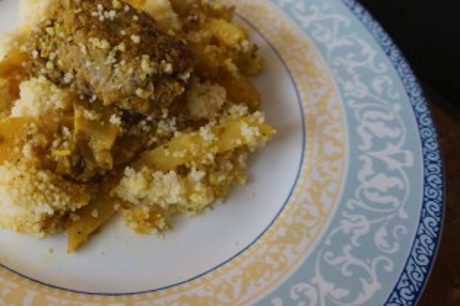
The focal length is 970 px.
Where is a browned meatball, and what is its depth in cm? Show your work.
Pixel: (111, 54)
Opposite edges: (40, 25), (184, 83)
Size in pixels = sqrt((184 - 40)^2 + (83 - 25)^2) = 155 px
Actual size: about 6.3 cm
Depth = focal length * actual size / size in pixels = 970 * 6.3 / 155 = 39.4 cm
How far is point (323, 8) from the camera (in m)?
0.450
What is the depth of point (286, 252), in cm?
37.0
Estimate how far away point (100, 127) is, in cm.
38.9
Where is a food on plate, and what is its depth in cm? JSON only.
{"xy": [110, 108], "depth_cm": 39.3}
